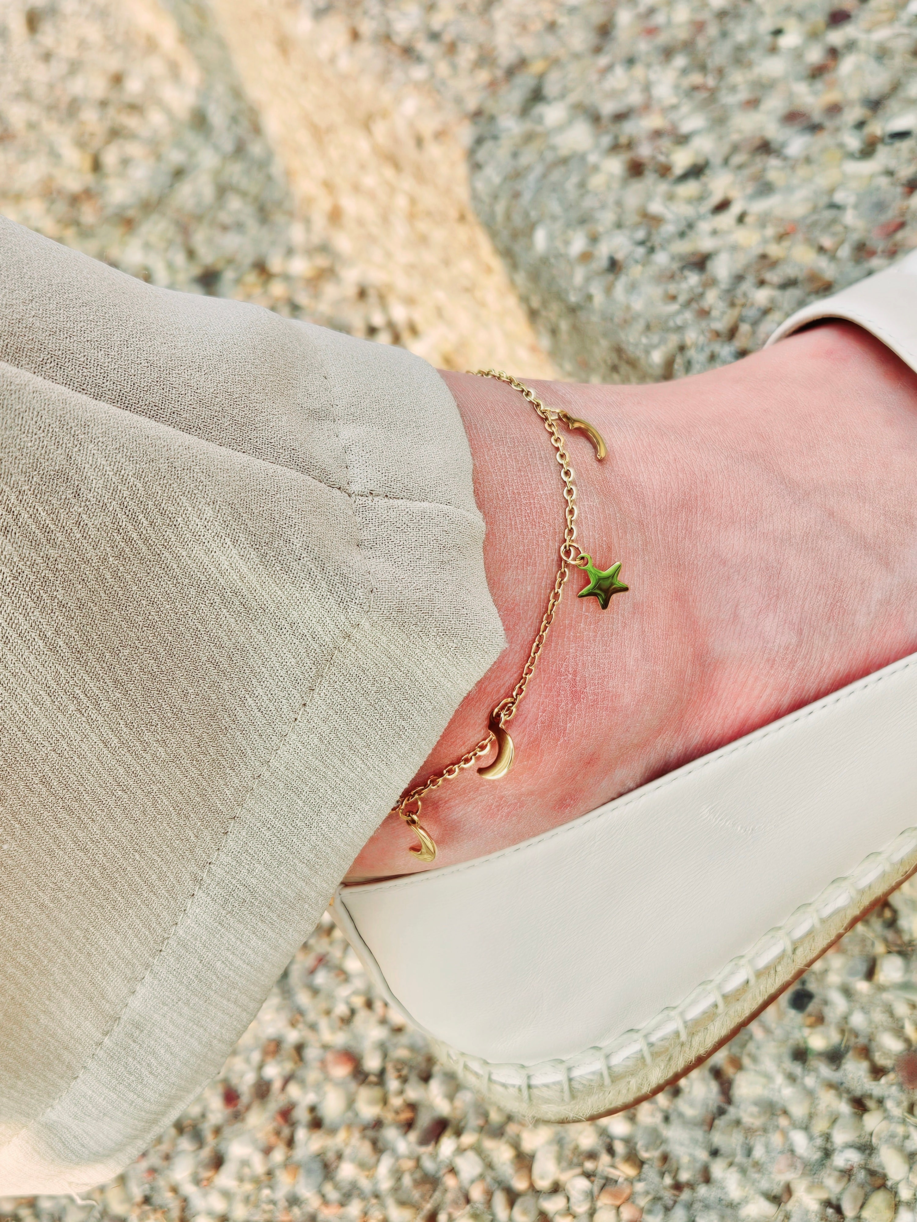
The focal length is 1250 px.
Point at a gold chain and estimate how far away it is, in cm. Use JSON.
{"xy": [547, 619], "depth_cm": 21.7}
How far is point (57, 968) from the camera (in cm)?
17.8
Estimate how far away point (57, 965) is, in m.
0.178
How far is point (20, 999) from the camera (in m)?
0.177
